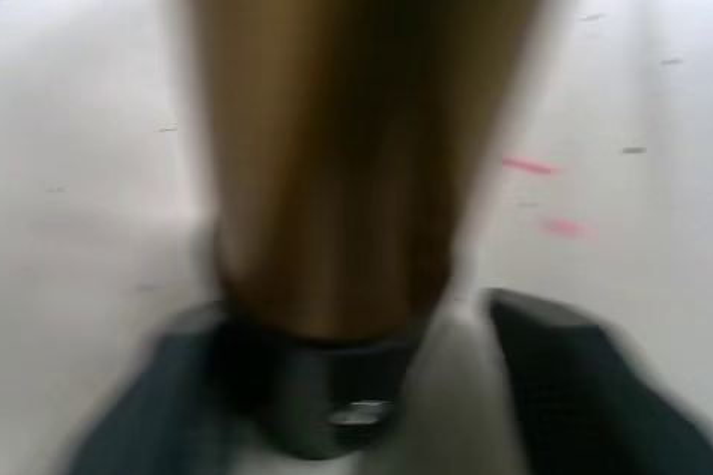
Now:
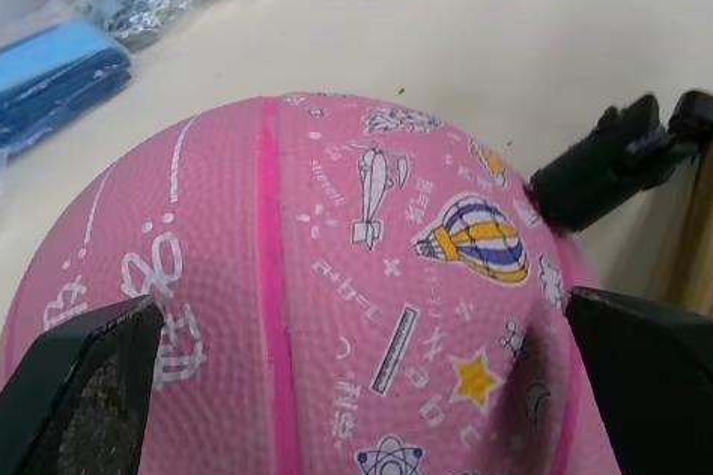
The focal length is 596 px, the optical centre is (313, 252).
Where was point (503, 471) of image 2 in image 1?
moved
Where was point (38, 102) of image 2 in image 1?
out of view
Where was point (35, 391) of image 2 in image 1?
on the gripper
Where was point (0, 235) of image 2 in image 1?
out of view
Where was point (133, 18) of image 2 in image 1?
out of view
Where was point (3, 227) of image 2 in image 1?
out of view
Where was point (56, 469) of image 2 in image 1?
on the gripper
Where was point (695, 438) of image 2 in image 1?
on the gripper
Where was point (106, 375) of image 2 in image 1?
on the gripper
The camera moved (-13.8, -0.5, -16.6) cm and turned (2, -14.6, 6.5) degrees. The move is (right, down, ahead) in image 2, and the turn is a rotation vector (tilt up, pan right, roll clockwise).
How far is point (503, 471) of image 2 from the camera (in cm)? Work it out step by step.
Match in image 1: it moved, so can't triangulate
Depth ≈ 9.8 cm
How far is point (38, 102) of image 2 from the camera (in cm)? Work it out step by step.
Match in image 1: out of view, so can't triangulate
Depth ≈ 45.9 cm
